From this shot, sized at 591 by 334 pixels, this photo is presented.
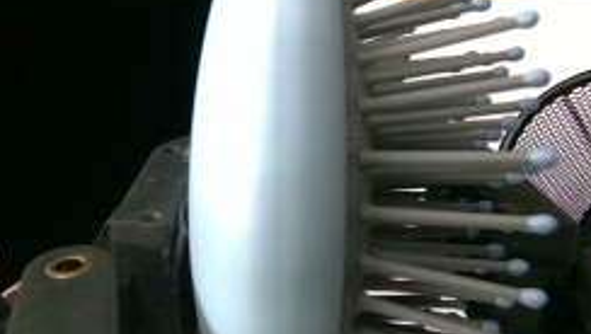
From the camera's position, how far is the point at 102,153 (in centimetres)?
122.9

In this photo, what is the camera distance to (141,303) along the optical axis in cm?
7.7

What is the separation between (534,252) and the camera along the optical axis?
0.254ft

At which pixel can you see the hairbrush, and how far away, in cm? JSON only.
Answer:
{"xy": [272, 156], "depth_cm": 6.3}

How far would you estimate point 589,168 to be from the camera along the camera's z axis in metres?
0.264

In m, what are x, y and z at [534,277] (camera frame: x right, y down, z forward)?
(0.034, 0.016, 0.078)

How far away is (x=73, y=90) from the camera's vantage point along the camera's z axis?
1.150 m

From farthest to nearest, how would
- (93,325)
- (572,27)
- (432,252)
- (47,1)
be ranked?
(47,1) → (572,27) → (432,252) → (93,325)

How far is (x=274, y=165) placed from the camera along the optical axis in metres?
0.062

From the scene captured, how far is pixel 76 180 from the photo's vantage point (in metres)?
1.207

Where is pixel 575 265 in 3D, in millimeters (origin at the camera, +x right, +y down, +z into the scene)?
(39, 14, 76)

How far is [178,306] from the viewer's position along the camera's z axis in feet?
0.251

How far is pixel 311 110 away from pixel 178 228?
0.100ft

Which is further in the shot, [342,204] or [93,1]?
[93,1]

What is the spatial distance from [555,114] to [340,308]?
20.2cm

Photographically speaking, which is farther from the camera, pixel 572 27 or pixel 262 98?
pixel 572 27

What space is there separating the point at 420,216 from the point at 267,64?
3.2 cm
